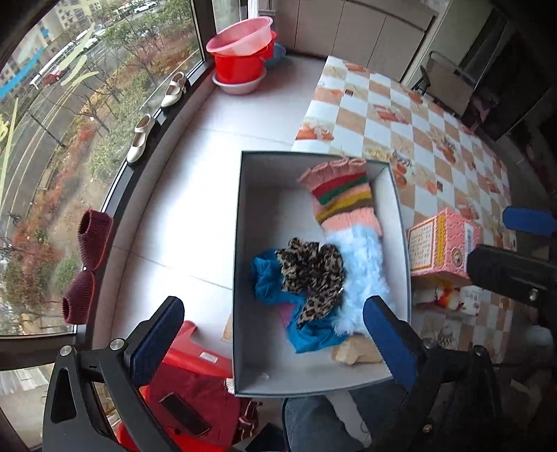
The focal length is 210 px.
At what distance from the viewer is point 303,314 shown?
0.660 feet

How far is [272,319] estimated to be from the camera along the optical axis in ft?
0.916

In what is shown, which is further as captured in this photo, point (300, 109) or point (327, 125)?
point (300, 109)

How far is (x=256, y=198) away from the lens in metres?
0.326

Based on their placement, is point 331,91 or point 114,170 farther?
point 114,170

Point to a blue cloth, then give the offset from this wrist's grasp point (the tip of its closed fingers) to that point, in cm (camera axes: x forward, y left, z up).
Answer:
(268, 282), offset (10.3, 0.5, -1.5)

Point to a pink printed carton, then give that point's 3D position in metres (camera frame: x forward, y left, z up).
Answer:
(442, 243), at (0.182, -0.187, -0.007)

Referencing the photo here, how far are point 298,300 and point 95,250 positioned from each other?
789mm

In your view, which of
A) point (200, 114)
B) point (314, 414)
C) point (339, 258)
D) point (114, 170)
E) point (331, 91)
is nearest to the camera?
point (339, 258)

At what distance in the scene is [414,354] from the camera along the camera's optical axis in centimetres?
5.5

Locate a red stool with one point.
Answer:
(195, 358)

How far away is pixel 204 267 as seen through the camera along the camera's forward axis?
83.6 centimetres

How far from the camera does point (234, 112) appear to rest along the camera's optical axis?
3.425 ft

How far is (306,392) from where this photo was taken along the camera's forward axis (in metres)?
0.178

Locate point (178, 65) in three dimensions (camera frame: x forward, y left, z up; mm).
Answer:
(816, 530, 964)

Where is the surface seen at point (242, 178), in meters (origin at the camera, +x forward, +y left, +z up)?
(0.241, 0.036, 0.068)

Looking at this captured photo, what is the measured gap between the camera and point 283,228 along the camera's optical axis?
0.316m

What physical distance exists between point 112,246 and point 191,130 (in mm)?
726

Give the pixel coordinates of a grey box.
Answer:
(244, 216)

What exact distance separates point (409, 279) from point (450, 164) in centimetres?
41.3

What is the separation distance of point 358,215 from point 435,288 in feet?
0.548

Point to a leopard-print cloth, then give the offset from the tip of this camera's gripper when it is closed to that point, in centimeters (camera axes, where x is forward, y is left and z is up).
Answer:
(313, 275), offset (9.5, -4.4, -0.6)
